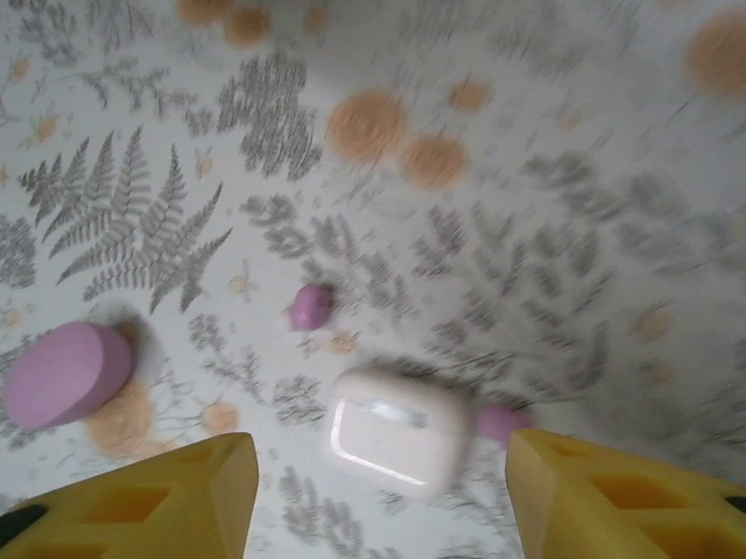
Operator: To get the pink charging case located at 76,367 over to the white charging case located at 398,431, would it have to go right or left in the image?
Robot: right
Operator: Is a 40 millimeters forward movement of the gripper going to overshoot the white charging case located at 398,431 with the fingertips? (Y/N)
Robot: N
